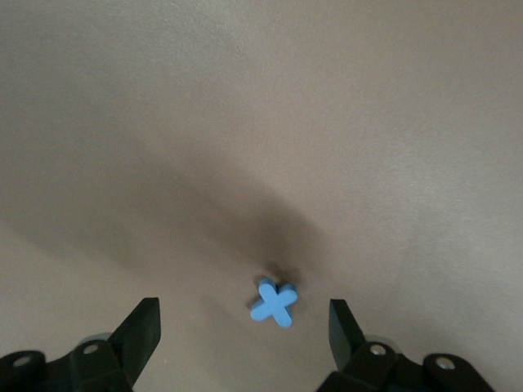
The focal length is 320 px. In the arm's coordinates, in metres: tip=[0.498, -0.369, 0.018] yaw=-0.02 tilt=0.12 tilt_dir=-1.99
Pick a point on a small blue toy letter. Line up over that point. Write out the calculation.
Small blue toy letter: at (274, 301)
Where the gripper would land: (248, 297)
Error right in the image ≈ 0.016 m
Error up in the image ≈ 0.002 m
Image right, in the arm's axes = (cos(yaw), sin(yaw)) = (cos(-0.02), sin(-0.02)) = (1.000, -0.020)
Image up, in the arm's axes = (-sin(yaw), cos(yaw)) = (0.020, 1.000)
Move = error right × image right + error up × image up = 0.016 × (1.000, -0.020) + 0.002 × (0.020, 1.000) = (0.016, 0.002) m
New position = tip + move = (0.498, -0.369) + (0.016, 0.002) = (0.514, -0.367) m
Distance to move = √(0.016² + 0.002²) = 0.016 m
Already lined up (within 0.02 m)? 0.016 < 0.02, so yes
